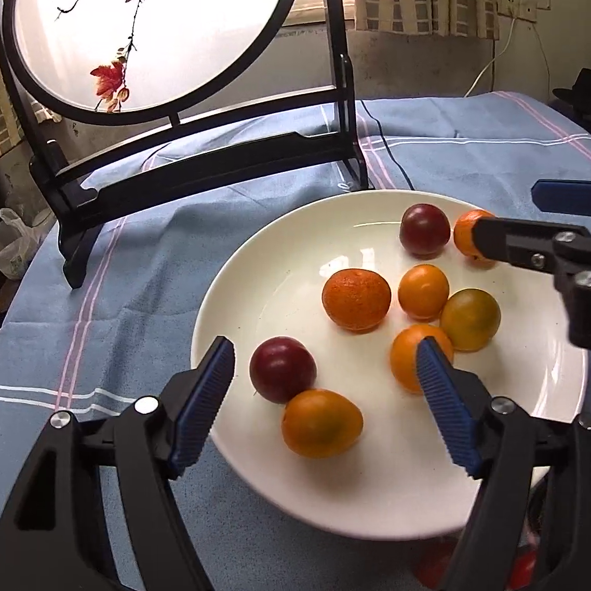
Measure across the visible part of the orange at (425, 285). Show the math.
True size: about 3.6 cm
Opposite edges: (408, 315), (437, 267)
Size in pixels = sqrt((437 - 408)^2 + (315 - 267)^2) = 56 px
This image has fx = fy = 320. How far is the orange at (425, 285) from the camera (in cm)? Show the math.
Depth = focal length * true size / size in pixels = 320 * 3.6 / 56 = 20.6 cm
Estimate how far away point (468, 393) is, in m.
0.080
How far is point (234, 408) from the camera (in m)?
0.163
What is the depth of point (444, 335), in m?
0.174
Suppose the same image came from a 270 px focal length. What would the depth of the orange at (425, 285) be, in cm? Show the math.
Depth = focal length * true size / size in pixels = 270 * 3.6 / 56 = 17.4 cm
